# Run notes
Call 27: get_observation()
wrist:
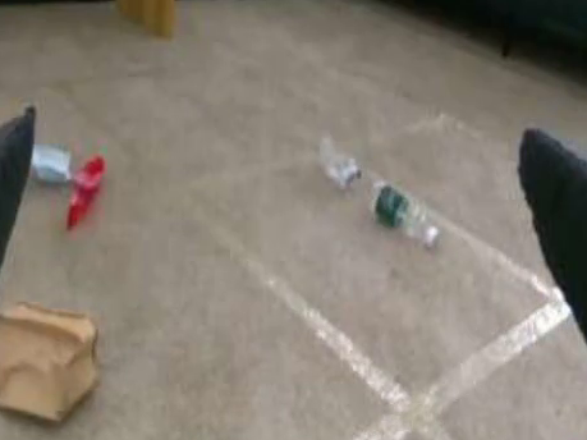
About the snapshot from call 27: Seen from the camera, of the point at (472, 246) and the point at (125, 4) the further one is the point at (125, 4).
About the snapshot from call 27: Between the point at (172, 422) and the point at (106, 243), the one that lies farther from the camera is the point at (106, 243).
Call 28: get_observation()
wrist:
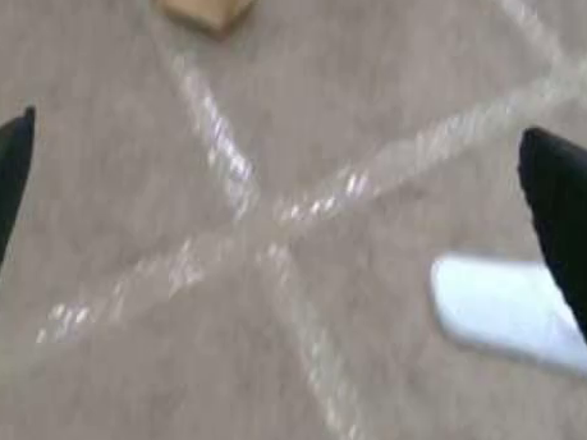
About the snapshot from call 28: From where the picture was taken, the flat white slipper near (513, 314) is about 0.7 metres away.
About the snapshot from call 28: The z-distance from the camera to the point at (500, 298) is 0.8 metres.
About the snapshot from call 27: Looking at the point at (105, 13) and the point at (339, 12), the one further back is the point at (339, 12).
